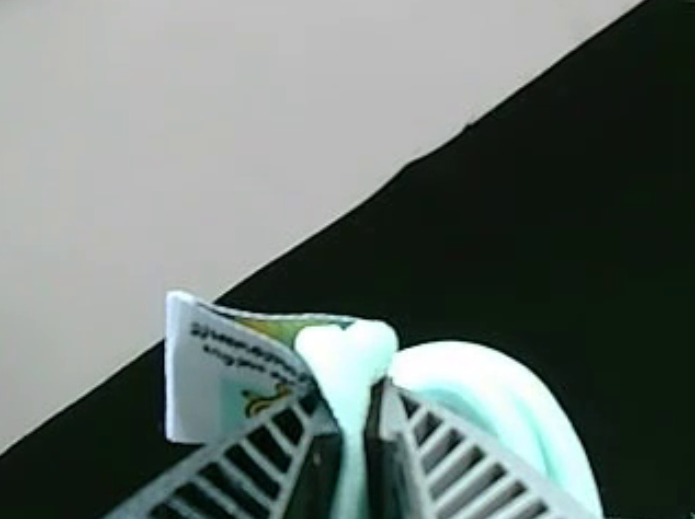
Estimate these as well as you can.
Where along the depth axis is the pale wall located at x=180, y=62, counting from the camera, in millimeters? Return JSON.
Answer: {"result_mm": 523}
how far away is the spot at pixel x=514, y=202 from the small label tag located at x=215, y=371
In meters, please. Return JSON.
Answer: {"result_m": 0.413}
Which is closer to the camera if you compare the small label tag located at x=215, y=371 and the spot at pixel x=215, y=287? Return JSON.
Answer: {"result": "small label tag located at x=215, y=371"}
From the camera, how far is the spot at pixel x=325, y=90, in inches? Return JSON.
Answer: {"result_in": 23.1}
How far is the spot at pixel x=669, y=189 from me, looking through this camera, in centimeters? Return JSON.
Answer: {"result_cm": 52.8}
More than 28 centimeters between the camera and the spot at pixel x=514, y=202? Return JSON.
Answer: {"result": true}
